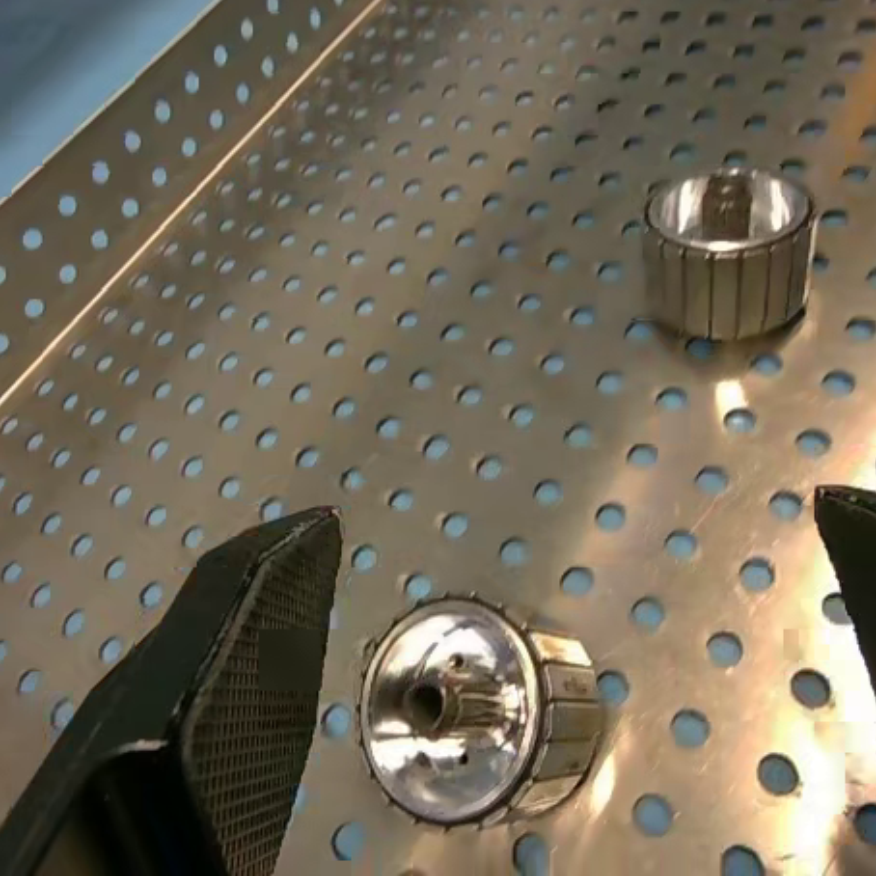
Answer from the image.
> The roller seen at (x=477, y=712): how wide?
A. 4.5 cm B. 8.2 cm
A.
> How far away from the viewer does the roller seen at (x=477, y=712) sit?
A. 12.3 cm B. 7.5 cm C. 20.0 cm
A.
